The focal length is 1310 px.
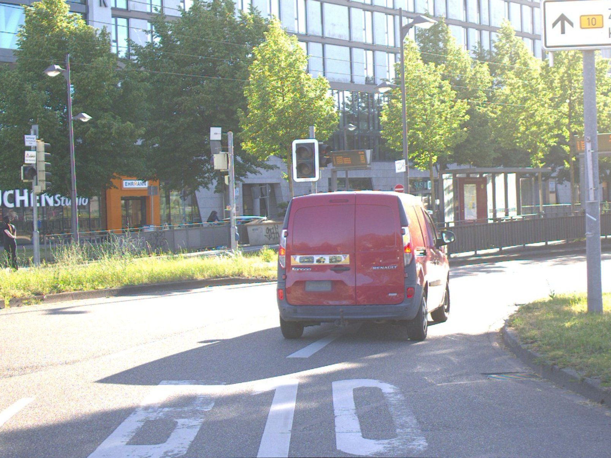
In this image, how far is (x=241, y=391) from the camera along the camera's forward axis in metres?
11.4

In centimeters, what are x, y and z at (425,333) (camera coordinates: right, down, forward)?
(138, 120, 1502)

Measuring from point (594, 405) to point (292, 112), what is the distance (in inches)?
1476

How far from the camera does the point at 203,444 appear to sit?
8882 mm

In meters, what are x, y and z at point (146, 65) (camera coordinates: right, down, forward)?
(-7.88, -8.09, 65.08)

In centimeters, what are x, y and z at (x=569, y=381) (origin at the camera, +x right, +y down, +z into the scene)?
(232, 133, 1143)

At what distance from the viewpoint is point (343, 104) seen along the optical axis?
48568 mm

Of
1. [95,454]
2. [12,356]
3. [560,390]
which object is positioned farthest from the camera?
[12,356]

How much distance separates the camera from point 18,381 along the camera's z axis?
1228 centimetres

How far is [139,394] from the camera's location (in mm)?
11264

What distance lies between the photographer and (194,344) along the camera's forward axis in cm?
1537

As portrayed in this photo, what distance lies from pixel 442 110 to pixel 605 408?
150ft

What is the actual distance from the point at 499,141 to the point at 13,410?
69709mm

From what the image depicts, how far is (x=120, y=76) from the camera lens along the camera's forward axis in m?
53.9

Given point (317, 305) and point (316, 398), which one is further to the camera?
point (317, 305)

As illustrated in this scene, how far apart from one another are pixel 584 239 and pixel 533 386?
2984 centimetres

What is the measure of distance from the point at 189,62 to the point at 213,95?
2.07m

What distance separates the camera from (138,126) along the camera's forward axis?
178 feet

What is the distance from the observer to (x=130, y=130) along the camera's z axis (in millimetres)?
54173

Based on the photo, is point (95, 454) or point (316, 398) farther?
point (316, 398)

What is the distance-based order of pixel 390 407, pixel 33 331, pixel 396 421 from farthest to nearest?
pixel 33 331 > pixel 390 407 > pixel 396 421

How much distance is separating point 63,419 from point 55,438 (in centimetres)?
82

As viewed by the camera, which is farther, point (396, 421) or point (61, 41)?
point (61, 41)
